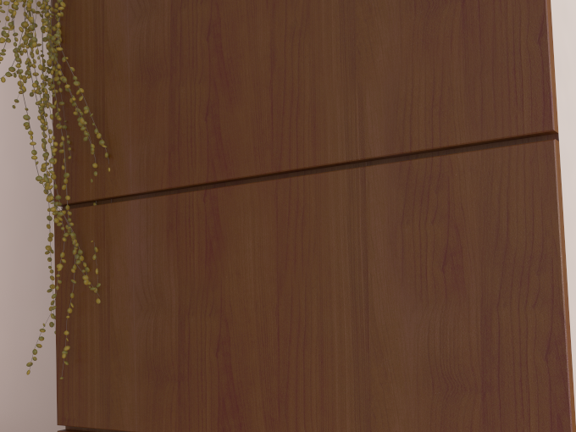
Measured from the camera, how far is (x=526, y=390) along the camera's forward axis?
0.89 m

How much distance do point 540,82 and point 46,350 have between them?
3.54 metres

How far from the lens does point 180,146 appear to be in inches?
48.4

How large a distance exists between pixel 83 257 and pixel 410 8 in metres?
0.70

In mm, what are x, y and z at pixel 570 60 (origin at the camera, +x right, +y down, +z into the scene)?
(374, -206, 1005)

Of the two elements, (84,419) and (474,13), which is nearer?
(474,13)

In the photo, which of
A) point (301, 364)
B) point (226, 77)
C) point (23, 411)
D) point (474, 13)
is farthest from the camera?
point (23, 411)

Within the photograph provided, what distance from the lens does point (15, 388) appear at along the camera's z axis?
4.07 m

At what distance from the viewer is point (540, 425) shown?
2.89 ft

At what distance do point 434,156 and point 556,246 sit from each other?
206 mm

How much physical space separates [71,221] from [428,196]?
0.69 metres

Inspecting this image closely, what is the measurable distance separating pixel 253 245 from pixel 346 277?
0.17 meters

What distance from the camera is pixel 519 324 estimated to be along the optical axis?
0.90 meters

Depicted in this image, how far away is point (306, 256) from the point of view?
1.08m

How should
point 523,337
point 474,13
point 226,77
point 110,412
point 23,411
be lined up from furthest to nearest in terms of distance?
point 23,411 > point 110,412 > point 226,77 > point 474,13 > point 523,337

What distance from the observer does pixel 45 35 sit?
13.5 feet

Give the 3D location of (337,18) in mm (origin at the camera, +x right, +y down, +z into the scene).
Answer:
(70, -280, 1081)

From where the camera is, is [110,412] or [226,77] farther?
[110,412]

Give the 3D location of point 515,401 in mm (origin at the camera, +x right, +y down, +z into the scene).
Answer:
(275, 225, 898)

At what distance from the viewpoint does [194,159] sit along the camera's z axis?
3.97 feet

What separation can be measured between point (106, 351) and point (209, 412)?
0.24 metres

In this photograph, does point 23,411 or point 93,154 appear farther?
point 23,411

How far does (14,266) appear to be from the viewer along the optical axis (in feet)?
13.6
